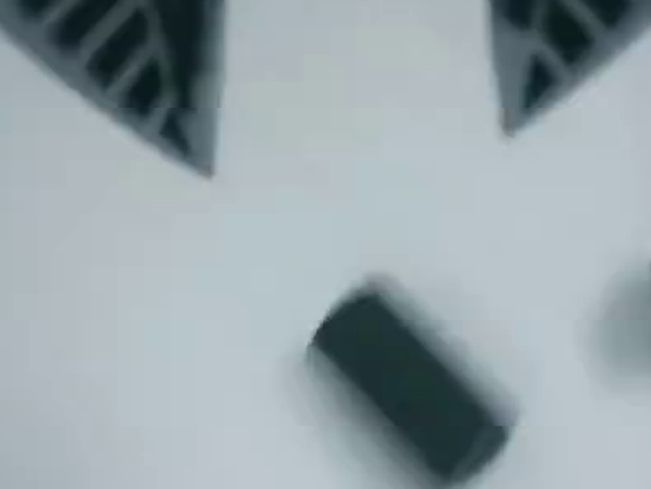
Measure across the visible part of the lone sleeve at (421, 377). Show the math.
Real span ≈ 2.9 cm
Edges: (379, 415), (445, 356)
Span in pixels = sqrt((445 - 379)^2 + (415 - 356)^2) = 89 px
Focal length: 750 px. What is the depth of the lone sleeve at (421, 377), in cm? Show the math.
Distance from the camera = focal length * real span / span in pixels = 750 * 2.9 / 89 = 24.4 cm
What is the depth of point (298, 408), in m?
0.277
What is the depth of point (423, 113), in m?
0.264
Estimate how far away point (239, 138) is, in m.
0.261
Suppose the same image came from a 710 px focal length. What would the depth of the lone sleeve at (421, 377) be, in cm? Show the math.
Distance from the camera = focal length * real span / span in pixels = 710 * 2.9 / 89 = 23.1 cm
